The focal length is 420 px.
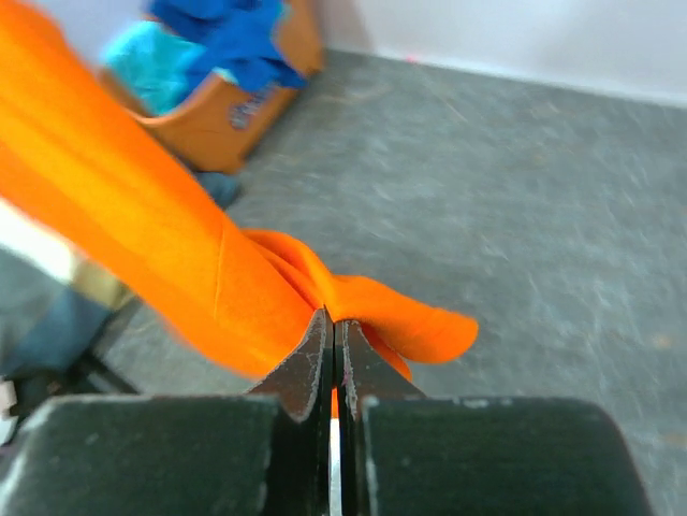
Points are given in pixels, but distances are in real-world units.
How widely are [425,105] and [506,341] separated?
0.404m

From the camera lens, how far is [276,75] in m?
0.613

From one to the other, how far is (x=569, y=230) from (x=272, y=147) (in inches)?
19.60

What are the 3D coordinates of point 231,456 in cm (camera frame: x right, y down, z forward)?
(-0.8, 1.5, 3.1)

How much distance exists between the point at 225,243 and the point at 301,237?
1.575ft

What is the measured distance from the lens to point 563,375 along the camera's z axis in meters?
0.466

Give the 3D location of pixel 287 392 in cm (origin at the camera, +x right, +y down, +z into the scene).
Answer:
(-1.0, 2.5, 7.8)

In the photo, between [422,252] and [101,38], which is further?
[101,38]

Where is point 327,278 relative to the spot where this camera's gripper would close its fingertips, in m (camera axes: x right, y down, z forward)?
(-0.004, -0.012, 0.027)

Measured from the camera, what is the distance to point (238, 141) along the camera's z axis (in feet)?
2.337

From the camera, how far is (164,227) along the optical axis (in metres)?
0.168

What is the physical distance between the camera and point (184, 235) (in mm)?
169

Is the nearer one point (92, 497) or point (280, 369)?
point (92, 497)

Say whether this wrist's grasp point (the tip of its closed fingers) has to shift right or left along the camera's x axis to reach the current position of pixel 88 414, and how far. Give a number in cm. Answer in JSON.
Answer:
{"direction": "left", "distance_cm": 1.8}

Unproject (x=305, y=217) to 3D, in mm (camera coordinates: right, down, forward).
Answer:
(-57, -65, 663)

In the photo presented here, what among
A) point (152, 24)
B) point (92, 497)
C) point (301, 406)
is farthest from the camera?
point (152, 24)

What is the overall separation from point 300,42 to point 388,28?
15.7 cm

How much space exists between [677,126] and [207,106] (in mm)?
654

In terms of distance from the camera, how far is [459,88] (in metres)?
0.687

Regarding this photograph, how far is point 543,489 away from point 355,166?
0.671 meters

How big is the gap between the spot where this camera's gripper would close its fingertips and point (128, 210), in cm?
9.5

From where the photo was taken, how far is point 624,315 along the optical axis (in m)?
0.474

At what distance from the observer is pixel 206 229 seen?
171mm

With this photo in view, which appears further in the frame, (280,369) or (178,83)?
(178,83)

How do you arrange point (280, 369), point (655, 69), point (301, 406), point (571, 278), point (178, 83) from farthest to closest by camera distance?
point (178, 83), point (655, 69), point (571, 278), point (280, 369), point (301, 406)

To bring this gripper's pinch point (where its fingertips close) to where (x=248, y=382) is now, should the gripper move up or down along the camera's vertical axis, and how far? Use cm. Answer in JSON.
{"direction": "down", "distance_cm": 14.7}

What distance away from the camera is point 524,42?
619 millimetres
